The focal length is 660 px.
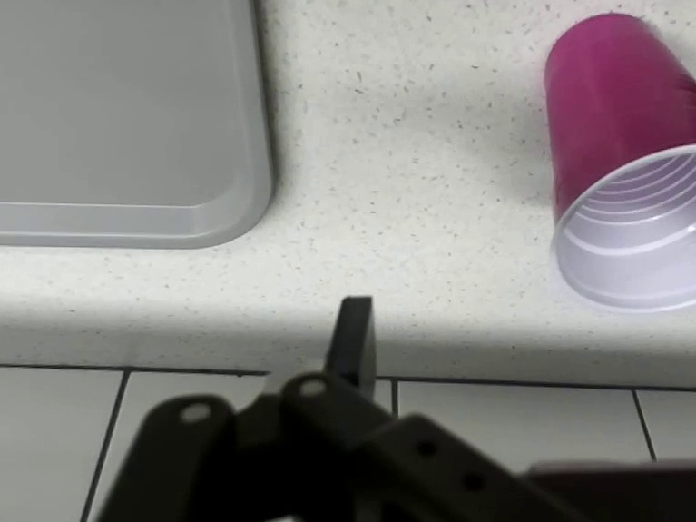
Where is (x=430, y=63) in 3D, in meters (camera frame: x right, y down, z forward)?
(0.040, -0.096, 0.317)

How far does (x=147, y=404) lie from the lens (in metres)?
0.51

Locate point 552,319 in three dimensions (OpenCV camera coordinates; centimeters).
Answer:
(14.8, 4.2, 46.8)

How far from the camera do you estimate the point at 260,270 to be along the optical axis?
43.8 cm

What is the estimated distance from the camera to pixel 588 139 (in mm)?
237

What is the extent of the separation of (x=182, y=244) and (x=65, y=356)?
182 mm

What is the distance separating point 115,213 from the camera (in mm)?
393

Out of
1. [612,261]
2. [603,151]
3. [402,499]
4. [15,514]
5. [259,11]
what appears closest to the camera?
[402,499]

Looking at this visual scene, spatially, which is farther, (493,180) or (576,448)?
(576,448)

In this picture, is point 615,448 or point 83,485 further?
point 615,448

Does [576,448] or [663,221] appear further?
[576,448]

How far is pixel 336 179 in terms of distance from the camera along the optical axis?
14.79 inches

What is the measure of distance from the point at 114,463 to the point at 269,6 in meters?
0.33

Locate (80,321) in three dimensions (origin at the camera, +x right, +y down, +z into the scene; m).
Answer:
(-0.182, 0.041, 0.482)

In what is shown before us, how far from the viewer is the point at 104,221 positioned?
0.39 meters

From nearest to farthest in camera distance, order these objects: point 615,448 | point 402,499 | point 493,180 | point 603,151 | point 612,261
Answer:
point 402,499
point 603,151
point 612,261
point 493,180
point 615,448

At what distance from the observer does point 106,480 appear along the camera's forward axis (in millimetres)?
471

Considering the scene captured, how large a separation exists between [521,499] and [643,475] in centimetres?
2.2

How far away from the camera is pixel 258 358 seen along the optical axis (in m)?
0.51

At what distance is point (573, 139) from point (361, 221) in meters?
0.17

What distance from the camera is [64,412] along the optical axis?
502 mm

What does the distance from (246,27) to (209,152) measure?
0.289 ft

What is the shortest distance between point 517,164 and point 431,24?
99 millimetres
